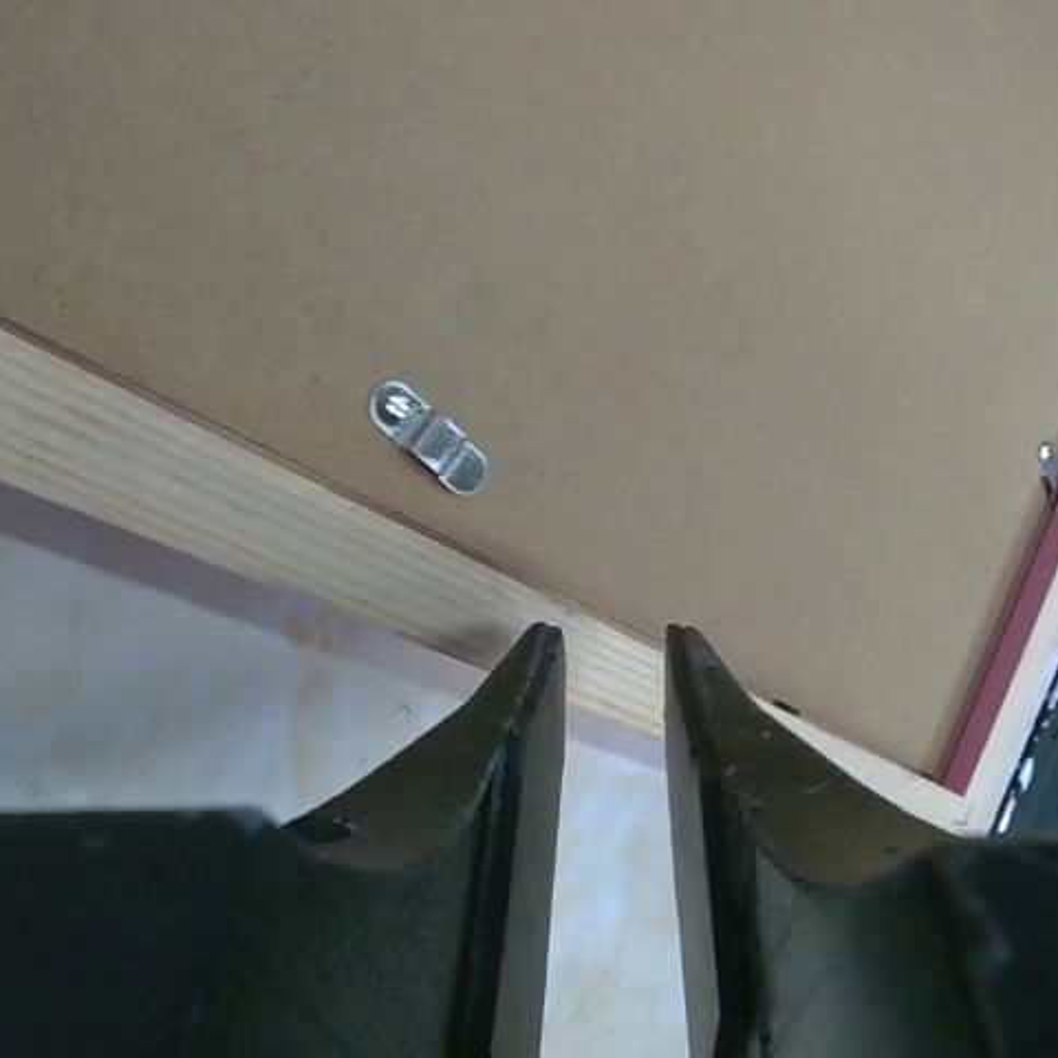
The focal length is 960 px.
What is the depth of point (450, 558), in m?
0.165
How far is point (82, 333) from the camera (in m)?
0.129
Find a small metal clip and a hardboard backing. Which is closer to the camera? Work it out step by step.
Small metal clip: at (413, 424), depth ≈ 15.5 cm
Hardboard backing: at (730, 241), depth ≈ 18.8 cm
Compare the depths: 15.5 < 18.8
Closer: small metal clip
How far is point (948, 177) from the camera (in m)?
0.228
